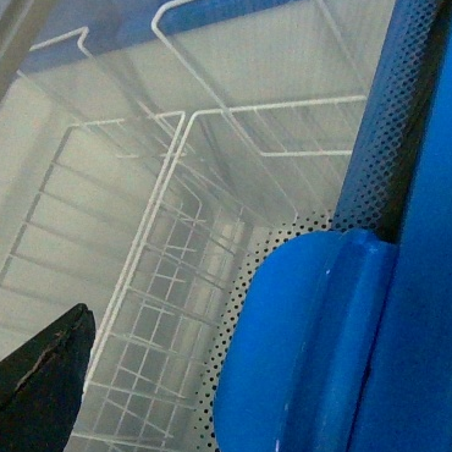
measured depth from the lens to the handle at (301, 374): 12 centimeters
